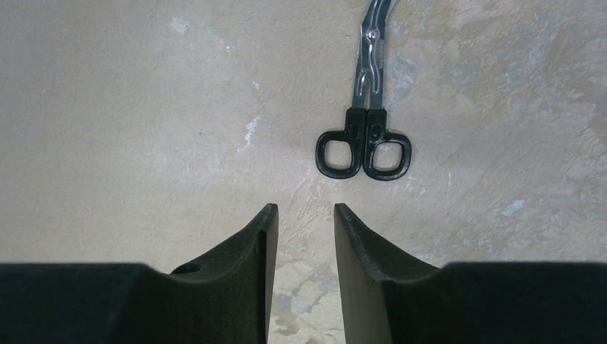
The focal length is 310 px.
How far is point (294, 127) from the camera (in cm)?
20.8
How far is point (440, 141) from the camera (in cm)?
20.2
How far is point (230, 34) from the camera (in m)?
0.192
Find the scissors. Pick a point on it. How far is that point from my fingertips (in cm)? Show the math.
Where the fingertips would meet: pixel (306, 209), depth ≈ 15.0 cm
Scissors: pixel (365, 132), depth ≈ 20.2 cm
Ahead = object depth − fingertip depth = 20.2 − 15.0 = 5.2 cm
Right of the fingertips ≈ 3.8 cm
Down from the fingertips ≈ -4.4 cm
Straight-line distance = √(ahead² + right² + down²) = √(5.2² + 3.8² + (-4.4)²) = 7.8 cm
